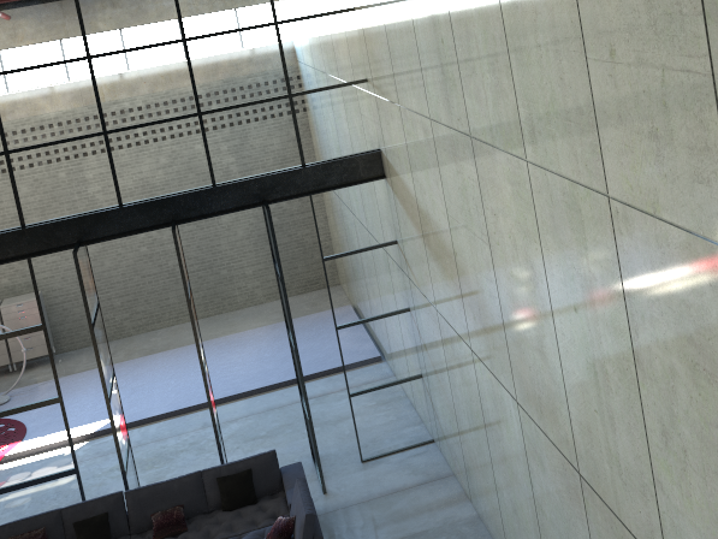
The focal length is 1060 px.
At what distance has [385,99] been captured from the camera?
11.9 metres

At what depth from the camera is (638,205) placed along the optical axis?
5372mm

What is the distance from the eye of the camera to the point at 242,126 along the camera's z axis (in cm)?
1267

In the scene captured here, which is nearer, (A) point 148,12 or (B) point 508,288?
(B) point 508,288

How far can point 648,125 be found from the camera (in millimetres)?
4978

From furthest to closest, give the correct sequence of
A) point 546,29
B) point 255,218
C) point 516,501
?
point 255,218, point 516,501, point 546,29

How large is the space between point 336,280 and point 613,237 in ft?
25.2

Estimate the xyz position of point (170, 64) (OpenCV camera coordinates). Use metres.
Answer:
(-2.21, -2.38, 12.35)

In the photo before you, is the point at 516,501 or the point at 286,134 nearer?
the point at 516,501

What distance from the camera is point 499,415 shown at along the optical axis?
32.3 feet

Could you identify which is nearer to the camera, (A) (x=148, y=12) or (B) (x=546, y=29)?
(B) (x=546, y=29)

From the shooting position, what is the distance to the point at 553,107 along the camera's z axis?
6275 millimetres

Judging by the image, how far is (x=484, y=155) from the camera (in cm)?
818

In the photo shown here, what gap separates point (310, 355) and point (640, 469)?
11638 mm

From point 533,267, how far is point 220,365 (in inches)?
446

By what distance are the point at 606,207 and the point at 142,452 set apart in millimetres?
11152

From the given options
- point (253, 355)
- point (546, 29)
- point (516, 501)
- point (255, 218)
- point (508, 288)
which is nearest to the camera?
point (546, 29)

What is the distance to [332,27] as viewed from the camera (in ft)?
41.2

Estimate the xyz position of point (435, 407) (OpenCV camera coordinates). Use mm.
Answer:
(949, 1646, 13279)

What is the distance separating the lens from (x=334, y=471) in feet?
45.5

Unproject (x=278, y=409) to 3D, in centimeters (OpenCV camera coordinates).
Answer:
(-115, 199, 1615)

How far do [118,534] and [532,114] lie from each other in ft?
25.7

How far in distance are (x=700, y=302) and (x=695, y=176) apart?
2.14 ft
